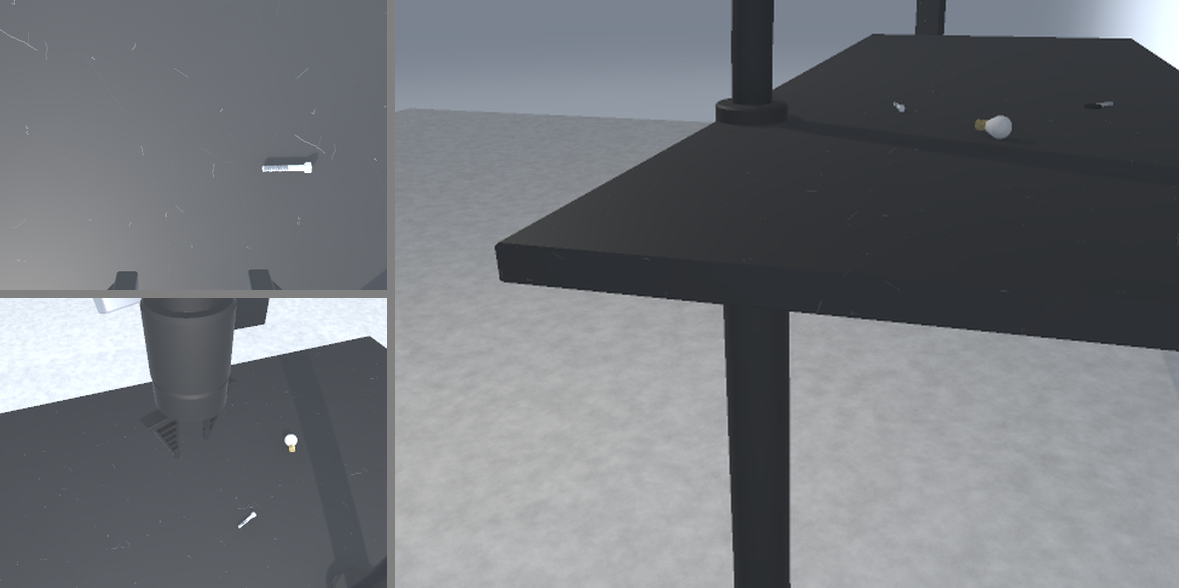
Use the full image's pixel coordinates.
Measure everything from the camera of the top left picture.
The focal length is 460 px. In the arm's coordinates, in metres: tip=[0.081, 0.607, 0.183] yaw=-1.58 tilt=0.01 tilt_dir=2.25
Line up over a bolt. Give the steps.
Bolt: pixel (289, 167)
Where the gripper would land: (190, 107)
Gap right in the picture ≈ 0.076 m
Gap up in the picture ≈ -0.047 m
Picture right, in the arm's axes = (cos(yaw), sin(yaw)) = (cos(-1.58), sin(-1.58)) = (-0.009, -1.000)
Picture up, in the arm's axes = (-sin(yaw), cos(yaw)) = (1.000, -0.009)
Move = gap right · picture right + gap up · picture up = 0.076 · (-0.009, -1.000) + (-0.047) · (1.000, -0.009) = (-0.048, -0.076) m
Goal = tip + move = (0.081, 0.607) + (-0.048, -0.076) = (0.033, 0.531) m
Distance to move = √((-0.048)² + (-0.076)²) = 0.090 m
Lined up before the move (within 0.02 m)? 0.090 ≥ 0.02, so no
